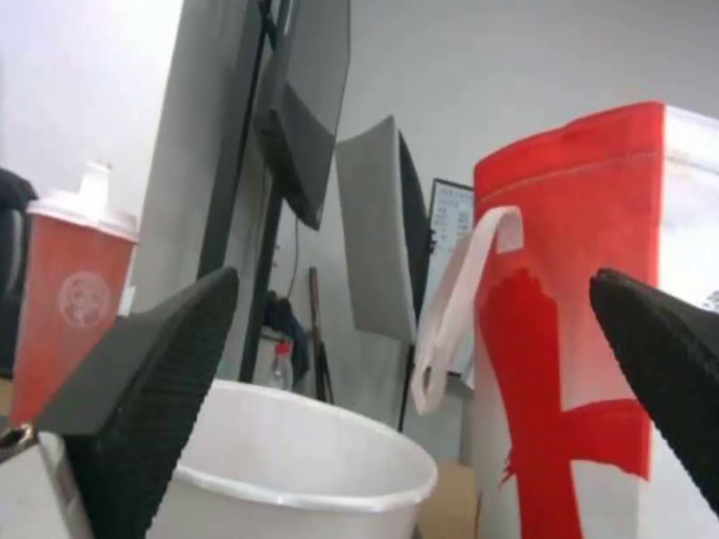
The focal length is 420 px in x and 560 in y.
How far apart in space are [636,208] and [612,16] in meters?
3.266

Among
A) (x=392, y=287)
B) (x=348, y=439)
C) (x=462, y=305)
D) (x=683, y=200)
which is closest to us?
(x=683, y=200)

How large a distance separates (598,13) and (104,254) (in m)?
3.310

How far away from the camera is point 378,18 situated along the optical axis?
2.805 m

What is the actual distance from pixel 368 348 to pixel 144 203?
2198mm

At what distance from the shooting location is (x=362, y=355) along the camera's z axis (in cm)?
287.0

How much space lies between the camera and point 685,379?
8.2cm

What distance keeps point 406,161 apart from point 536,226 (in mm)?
1394

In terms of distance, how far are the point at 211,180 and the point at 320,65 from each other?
1.115 ft

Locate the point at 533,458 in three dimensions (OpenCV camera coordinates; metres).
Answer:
(0.107, 0.088, 0.254)

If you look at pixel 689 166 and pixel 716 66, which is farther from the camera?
pixel 716 66

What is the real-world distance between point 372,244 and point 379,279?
11.4 cm

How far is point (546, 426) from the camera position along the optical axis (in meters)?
0.247

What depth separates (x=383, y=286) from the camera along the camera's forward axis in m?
1.773

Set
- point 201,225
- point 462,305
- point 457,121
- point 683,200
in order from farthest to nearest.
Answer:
1. point 457,121
2. point 201,225
3. point 462,305
4. point 683,200

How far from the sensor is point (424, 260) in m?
1.753

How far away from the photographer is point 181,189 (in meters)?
0.900

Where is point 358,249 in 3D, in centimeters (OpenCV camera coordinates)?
(-0.4, -6.7, 190.0)

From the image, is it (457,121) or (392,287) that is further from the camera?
(457,121)

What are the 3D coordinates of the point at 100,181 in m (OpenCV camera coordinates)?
(-0.252, -0.064, 0.421)

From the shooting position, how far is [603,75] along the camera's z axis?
9.073 ft

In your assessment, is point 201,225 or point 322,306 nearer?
point 201,225

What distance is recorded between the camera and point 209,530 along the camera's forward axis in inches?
7.47
